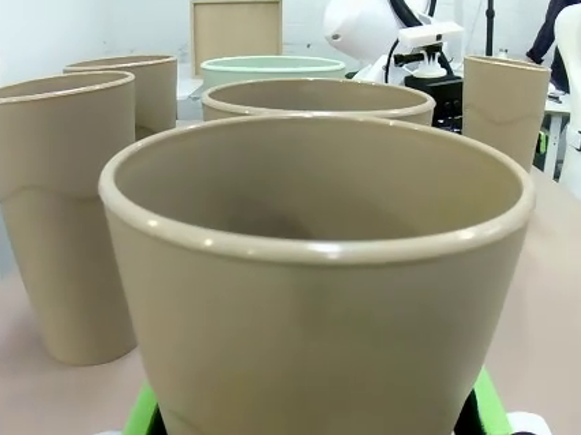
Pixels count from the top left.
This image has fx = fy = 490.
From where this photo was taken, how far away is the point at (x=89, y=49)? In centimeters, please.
The point at (x=89, y=49) sits about 280.0 centimeters away.

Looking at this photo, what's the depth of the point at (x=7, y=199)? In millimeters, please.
The depth is 219 millimeters.

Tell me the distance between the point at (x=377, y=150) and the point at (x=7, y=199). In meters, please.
Around 0.190 meters.

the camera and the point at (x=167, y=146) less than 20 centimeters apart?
Yes

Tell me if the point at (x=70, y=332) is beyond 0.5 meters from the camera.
No

